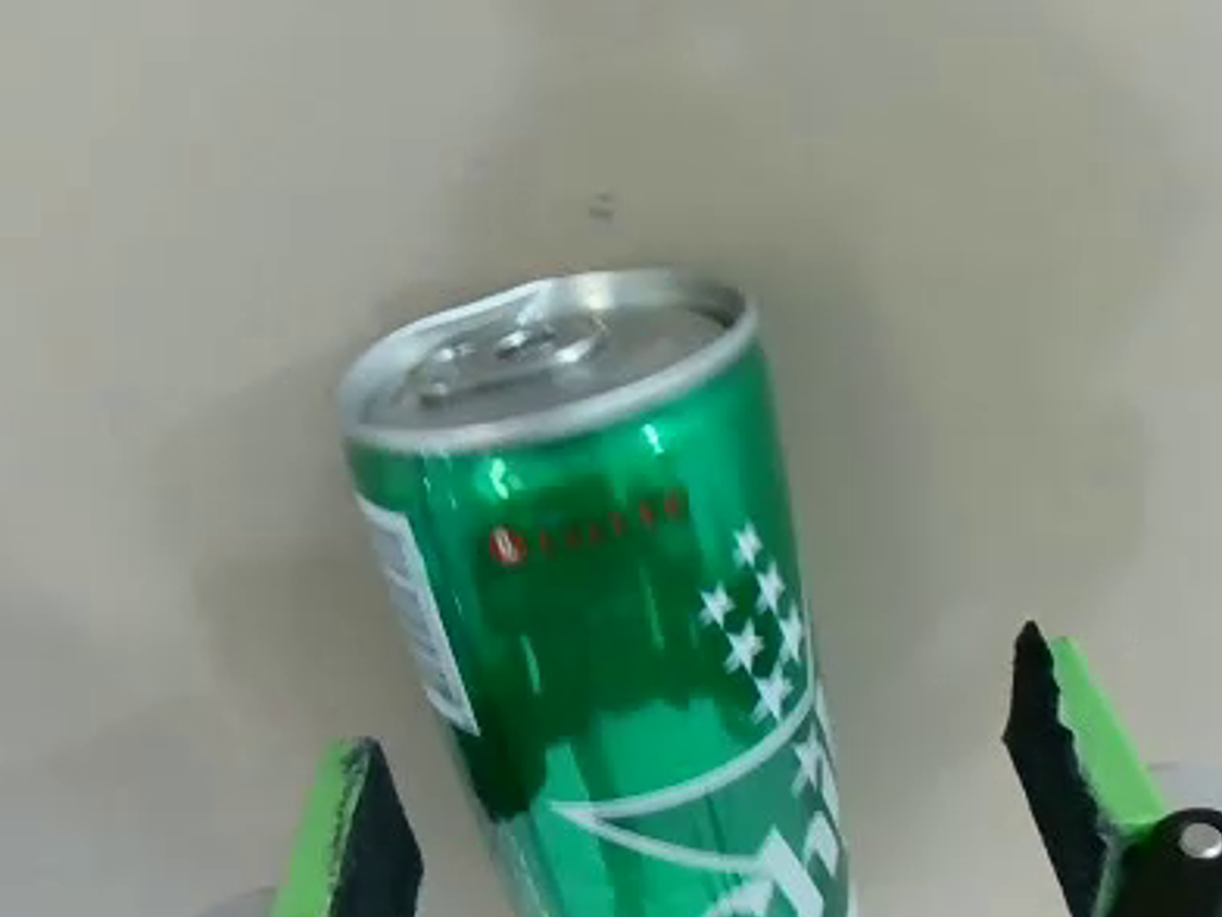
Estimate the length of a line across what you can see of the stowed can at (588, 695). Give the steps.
Physical span: about 4.5 cm
Edge pixels: (445, 721), (811, 657)
Span in pixels = sqrt((811 - 445)^2 + (721 - 657)^2) = 372 px
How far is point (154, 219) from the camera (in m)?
0.148
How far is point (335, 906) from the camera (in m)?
0.103
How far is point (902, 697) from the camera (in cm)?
19.1
